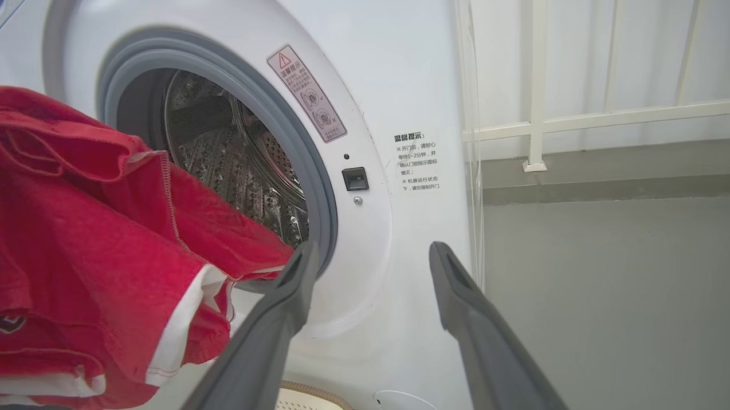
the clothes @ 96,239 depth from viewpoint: 6.2in
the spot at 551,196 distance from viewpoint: 32.0in
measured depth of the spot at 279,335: 2.7in
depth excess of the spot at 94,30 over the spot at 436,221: 1.4in
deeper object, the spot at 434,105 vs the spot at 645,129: The spot at 645,129
